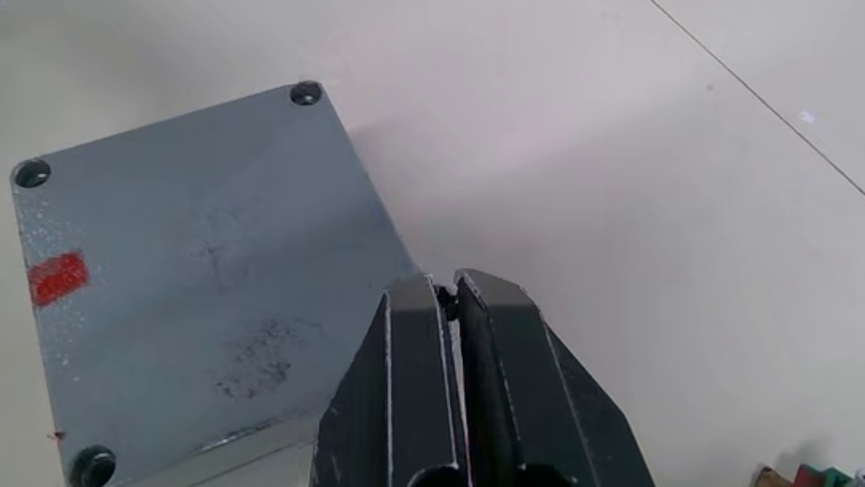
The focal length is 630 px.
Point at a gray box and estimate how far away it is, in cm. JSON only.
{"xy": [214, 251], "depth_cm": 12.5}
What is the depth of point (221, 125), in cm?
14.2
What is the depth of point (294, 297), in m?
0.121
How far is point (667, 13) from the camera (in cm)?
25.6
